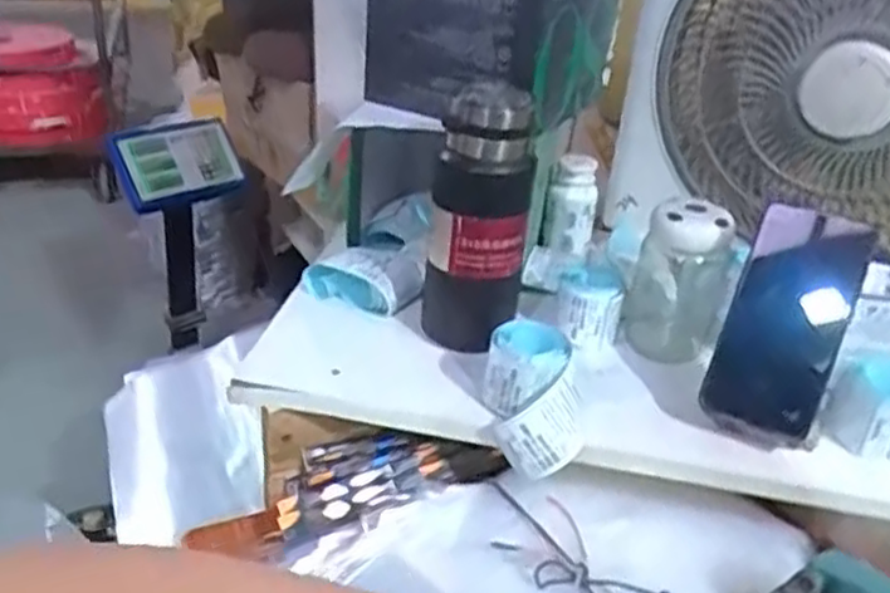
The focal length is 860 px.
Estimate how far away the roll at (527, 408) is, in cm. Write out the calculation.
Edge pixels: (517, 316), (541, 478)
Actual span ≈ 12.4 cm
Apparent span = √((541 - 517)² + (478 - 316)²) = 164 px
Distance = focal length × actual span / apparent span = 860 × 12.4 / 164 = 65.0 cm
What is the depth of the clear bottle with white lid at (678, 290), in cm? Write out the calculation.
Edge pixels: (705, 200), (654, 360)
Actual span ≈ 14.4 cm
Apparent span = √((705 - 654)² + (360 - 200)²) = 168 px
Distance = focal length × actual span / apparent span = 860 × 14.4 / 168 = 73.7 cm
